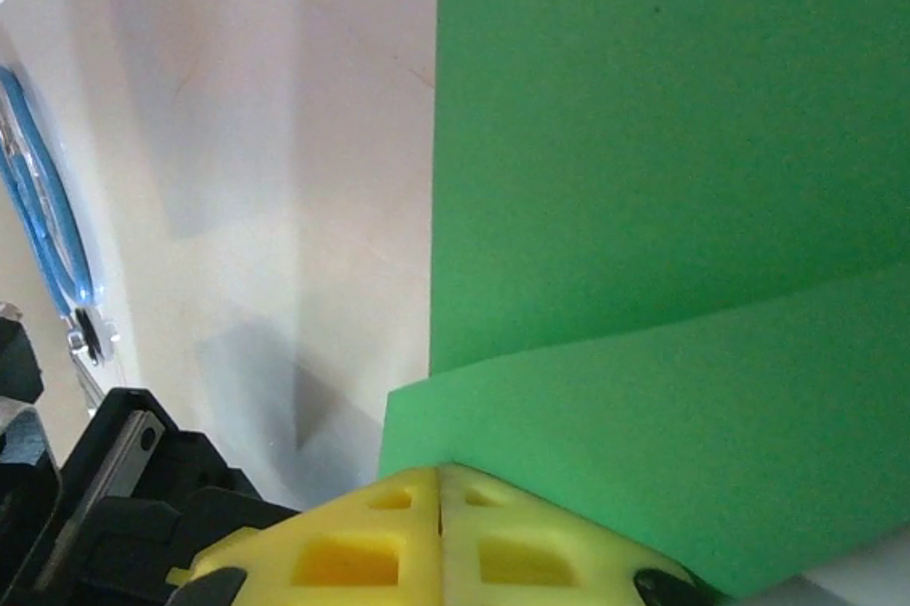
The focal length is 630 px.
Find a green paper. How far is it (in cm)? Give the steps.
Position in the image: (758, 438)
Opposite edges: (656, 328), (716, 585)
Apparent span = √((716 − 656)² + (585 − 328)²) = 264 px
Real span ≈ 2.8 cm
Distance from the camera = focal length × real span ÷ apparent span = 630 × 2.8 ÷ 264 = 6.7 cm
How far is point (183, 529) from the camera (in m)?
0.140
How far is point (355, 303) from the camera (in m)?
0.134
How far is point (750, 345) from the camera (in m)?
0.061
